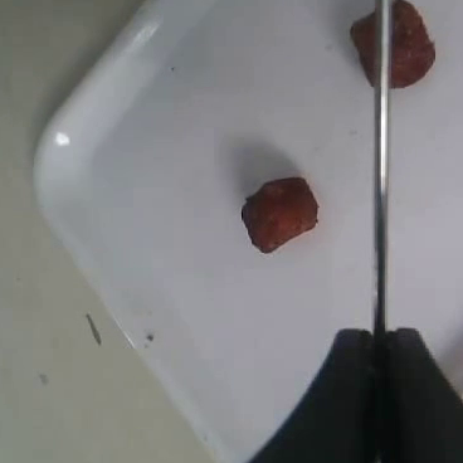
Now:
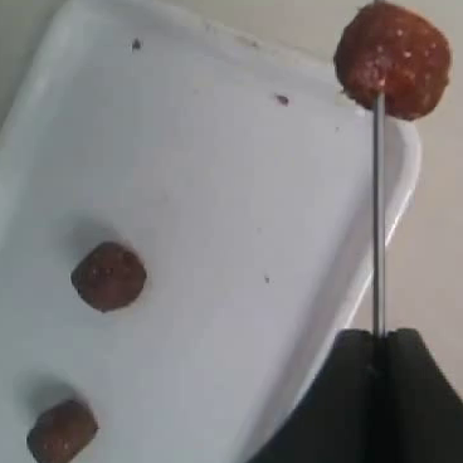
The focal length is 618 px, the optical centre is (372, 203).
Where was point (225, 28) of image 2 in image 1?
out of view
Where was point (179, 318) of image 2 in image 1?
[459, 122]
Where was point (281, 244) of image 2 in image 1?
out of view
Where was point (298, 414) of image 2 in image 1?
on the gripper
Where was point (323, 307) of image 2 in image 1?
out of view
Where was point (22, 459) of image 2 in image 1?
[211, 228]
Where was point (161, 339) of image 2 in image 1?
[428, 140]
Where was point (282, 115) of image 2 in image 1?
out of view
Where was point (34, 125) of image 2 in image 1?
out of view
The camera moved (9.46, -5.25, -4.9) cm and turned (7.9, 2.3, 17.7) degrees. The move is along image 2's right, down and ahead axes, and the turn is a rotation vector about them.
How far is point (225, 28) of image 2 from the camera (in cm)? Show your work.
Match in image 1: out of view, so can't triangulate
Depth ≈ 25.8 cm
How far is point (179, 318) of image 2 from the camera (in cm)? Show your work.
Match in image 1: (459, 122)
Lens distortion: small
Without the rotation = (459, 122) rotated by (-7.9, -2.3, -17.7) degrees = (418, 188)
Shift in x = 418 − 179 = 239 px
Pixels from centre = 418 − 372 = 46 px
Depth = (focal length × move right − pixels from centre × move ahead) / shift = (618 × 9.46 − 46 × (-4.9)) / 239 = (5846.28 − (-225.4)) / 239 = 6071.68 / 239 = 25.4 cm
